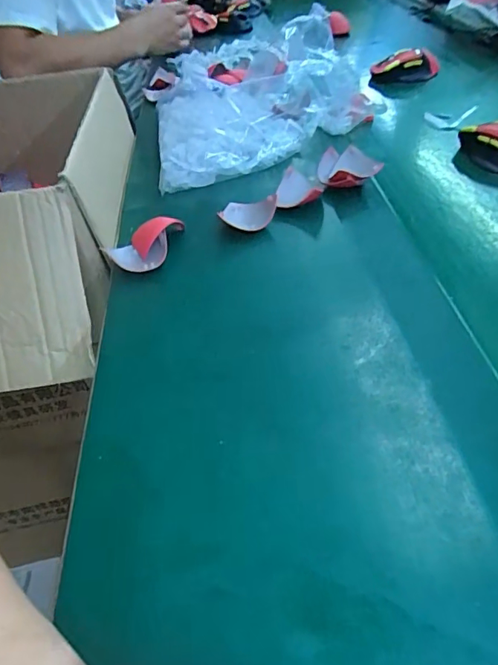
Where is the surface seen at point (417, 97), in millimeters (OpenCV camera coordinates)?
(297, -414, 828)

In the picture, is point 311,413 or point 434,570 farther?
point 311,413

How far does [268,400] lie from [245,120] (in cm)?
39.0

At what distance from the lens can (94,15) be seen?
1.055m

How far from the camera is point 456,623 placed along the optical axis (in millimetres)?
235

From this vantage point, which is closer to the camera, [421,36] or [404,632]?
[404,632]

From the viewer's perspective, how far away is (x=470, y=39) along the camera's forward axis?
1.021 meters

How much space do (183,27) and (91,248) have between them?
78.6cm

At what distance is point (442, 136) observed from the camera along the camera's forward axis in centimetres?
66.2

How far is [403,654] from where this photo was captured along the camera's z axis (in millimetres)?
228

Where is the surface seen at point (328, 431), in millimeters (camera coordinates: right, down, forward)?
(54, 67, 320)

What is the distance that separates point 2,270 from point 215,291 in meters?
0.195

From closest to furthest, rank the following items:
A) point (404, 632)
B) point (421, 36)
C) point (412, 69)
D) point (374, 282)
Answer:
point (404, 632) < point (374, 282) < point (412, 69) < point (421, 36)

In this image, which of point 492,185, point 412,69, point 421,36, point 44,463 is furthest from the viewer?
point 421,36

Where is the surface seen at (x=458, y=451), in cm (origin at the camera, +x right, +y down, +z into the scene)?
(13.3, 7.6, 29.8)

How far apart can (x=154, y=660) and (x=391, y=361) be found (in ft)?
0.794

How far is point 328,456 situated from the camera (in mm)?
306

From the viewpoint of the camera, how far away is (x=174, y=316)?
441 millimetres

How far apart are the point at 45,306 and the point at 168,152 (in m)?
0.273

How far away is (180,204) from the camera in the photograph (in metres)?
0.568

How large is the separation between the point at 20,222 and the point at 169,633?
354 mm

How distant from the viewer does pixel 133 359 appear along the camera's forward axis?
0.398 m

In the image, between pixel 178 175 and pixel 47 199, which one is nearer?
pixel 47 199
